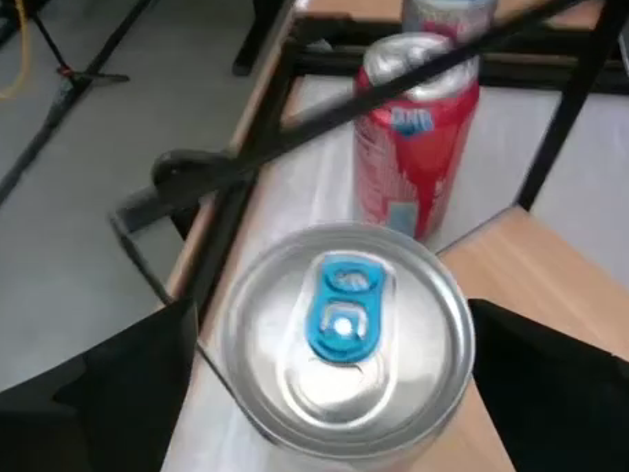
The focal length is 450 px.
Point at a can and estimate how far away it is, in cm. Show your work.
Position in the image: (350, 325)
Edge pixels: (285, 240), (414, 455)
Size in the image = sqrt((414 - 285)**2 + (455 - 240)**2) = 251 px
Real size ~ 5.1 cm
Distance = focal length * real size / size in the image = 450 * 5.1 / 251 = 9.1 cm
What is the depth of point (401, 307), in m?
0.093
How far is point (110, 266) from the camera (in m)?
1.405
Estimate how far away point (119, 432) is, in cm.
6.9
